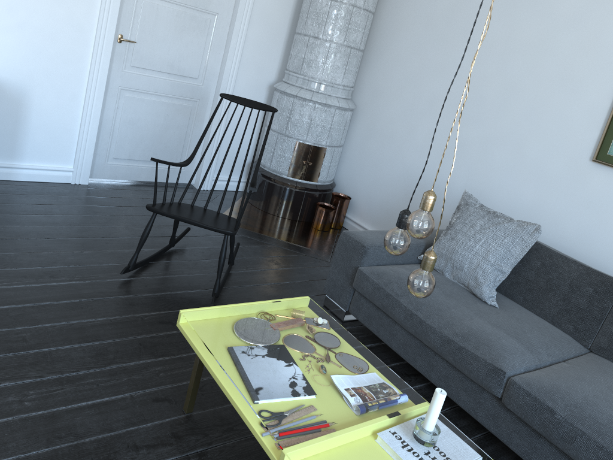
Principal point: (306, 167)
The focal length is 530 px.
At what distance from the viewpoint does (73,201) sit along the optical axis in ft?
12.0

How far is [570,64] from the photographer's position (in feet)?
10.6

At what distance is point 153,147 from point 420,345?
2.74 metres

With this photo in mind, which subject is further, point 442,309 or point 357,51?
point 357,51

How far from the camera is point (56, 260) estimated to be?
9.26ft

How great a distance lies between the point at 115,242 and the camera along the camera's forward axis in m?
3.20

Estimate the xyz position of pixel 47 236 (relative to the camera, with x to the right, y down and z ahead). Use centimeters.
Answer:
(-150, 40, 305)

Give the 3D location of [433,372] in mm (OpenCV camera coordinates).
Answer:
(594, 960, 2462)

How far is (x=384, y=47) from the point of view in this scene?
14.6ft

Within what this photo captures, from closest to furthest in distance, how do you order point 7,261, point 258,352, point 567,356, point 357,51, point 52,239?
1. point 567,356
2. point 7,261
3. point 52,239
4. point 357,51
5. point 258,352

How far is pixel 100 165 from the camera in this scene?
13.5 ft

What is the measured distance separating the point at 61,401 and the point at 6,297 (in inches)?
29.3

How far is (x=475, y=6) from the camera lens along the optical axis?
149 inches

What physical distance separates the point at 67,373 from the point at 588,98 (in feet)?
10.0

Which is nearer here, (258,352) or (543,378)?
(543,378)

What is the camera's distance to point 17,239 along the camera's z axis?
2934mm

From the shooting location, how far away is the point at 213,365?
1726mm

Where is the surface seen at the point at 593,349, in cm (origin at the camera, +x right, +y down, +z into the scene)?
(141, 90, 259)

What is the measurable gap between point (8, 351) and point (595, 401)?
7.57ft

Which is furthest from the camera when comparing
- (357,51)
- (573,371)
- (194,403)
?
(357,51)

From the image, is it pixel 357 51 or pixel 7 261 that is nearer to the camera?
pixel 7 261

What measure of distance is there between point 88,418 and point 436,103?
309 cm

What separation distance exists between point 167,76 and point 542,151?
2.81 metres
